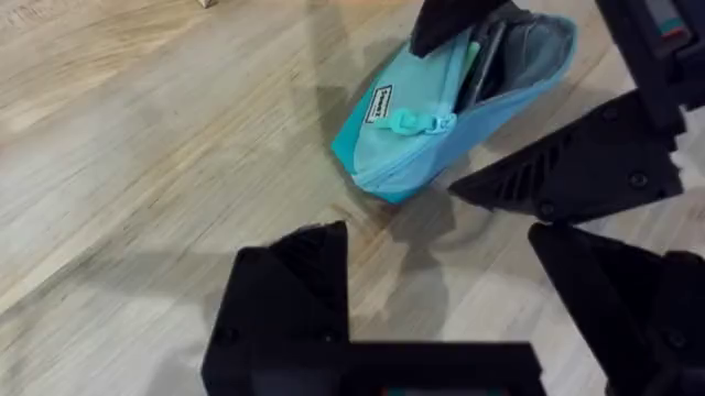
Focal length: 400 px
Q1. Does point (513, 194) lie beyond 4 inches of the camera? Answer yes or no.
A1. Yes

Q2. What is the direct line distance between point (452, 91) and point (513, 194) (inches)? Tell me briefly.
A2. Around 3.8 inches.

Q3. What's the distance from my viewpoint to point (296, 207) (inches)? Tell me briefly.
A3. 12.5 inches or so.

